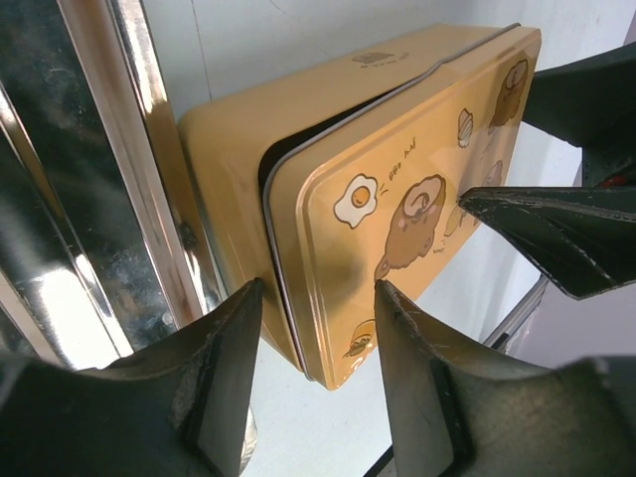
Q1. I'm checking: the point at (x=619, y=451) further than 7.8 centimetres from the camera?
A1. Nope

Q2. Depth to the yellow tin at (x=397, y=179), please. Use centimetres.
A2. 14.2 centimetres

Q3. Note to self: check how much farther the point at (x=497, y=16) is from the camera than the point at (x=551, y=227). Use centimetres.
A3. 8.1 centimetres

Q4. camera to the point at (x=203, y=240) distance pls
Use centimetres.
A4. 16.3 centimetres

